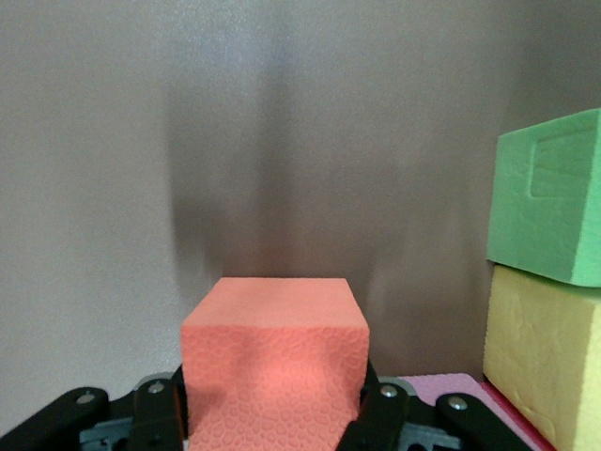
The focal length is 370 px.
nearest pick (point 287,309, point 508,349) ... point 287,309
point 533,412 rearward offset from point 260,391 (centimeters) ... 3.2
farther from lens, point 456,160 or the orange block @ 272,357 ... point 456,160
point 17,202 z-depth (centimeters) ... 16.4
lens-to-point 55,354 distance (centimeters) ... 17.4
